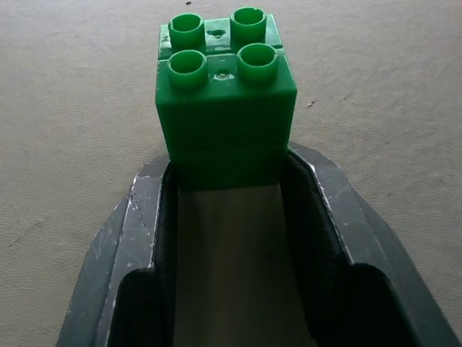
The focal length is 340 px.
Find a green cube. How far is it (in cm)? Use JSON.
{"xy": [227, 88], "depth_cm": 7.5}
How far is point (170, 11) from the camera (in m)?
0.17
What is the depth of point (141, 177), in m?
0.08
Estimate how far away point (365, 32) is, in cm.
14.8
